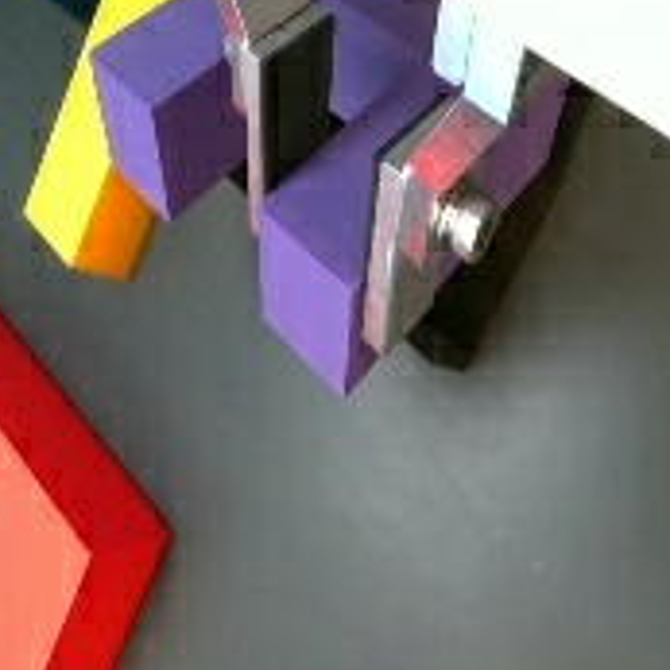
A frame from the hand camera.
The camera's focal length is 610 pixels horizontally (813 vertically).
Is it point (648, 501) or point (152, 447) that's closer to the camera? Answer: Point (648, 501), it seems.
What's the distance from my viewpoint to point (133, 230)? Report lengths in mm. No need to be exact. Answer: Approximately 281 mm.
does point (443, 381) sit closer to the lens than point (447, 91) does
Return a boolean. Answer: false
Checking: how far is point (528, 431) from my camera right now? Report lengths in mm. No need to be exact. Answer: I'd estimate 220 mm.
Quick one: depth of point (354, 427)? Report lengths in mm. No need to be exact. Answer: 245 mm from the camera.
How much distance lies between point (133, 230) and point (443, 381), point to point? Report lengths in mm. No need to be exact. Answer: It's about 152 mm.
